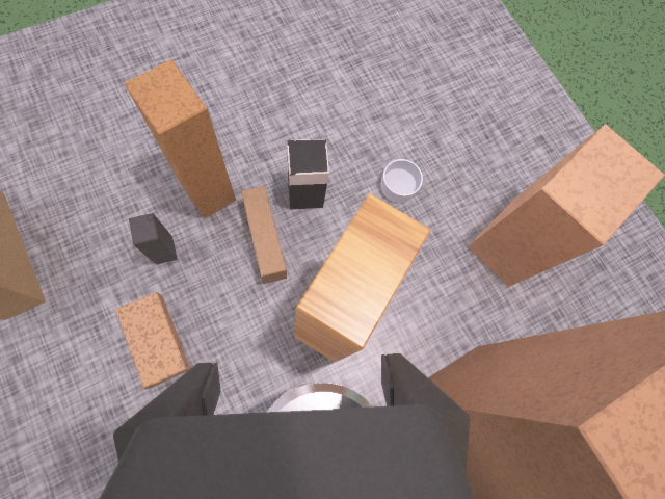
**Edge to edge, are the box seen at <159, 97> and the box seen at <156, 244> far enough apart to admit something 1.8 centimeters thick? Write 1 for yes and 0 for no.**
1

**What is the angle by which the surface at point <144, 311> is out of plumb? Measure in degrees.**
90

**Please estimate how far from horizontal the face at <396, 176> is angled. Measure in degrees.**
0

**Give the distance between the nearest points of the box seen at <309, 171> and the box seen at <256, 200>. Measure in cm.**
1.6

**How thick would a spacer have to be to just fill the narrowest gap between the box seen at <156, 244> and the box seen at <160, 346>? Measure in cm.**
2.4

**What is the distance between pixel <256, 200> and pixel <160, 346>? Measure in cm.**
12.3

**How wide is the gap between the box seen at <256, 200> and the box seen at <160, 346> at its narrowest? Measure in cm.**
7.1

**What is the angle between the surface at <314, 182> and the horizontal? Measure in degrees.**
90

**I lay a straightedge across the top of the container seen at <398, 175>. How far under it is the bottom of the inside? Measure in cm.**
1.4

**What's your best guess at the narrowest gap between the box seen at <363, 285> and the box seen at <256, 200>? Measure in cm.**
2.9

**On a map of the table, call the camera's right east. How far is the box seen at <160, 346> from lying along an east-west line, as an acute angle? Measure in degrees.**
65

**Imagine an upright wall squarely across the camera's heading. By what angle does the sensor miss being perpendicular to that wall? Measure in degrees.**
17

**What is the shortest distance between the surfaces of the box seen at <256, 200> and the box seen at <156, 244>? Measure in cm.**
5.8

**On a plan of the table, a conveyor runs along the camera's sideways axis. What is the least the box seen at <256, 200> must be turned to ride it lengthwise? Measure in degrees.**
75

